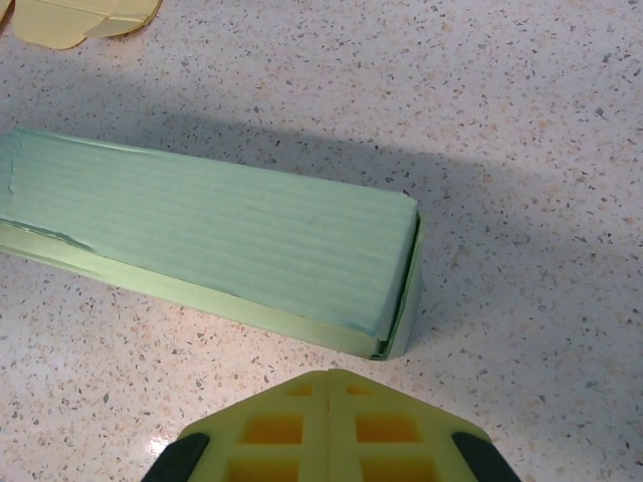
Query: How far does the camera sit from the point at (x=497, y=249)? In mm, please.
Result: It's roughly 193 millimeters from the lens.
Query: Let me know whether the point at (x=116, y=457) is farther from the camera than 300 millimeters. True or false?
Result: false
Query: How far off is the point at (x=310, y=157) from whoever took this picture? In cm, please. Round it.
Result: Somewhere near 23 centimeters.
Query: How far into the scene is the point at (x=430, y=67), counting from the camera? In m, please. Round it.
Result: Around 0.23 meters.
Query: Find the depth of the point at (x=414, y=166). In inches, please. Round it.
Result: I'd estimate 8 inches.
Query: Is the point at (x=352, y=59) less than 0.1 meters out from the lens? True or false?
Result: false
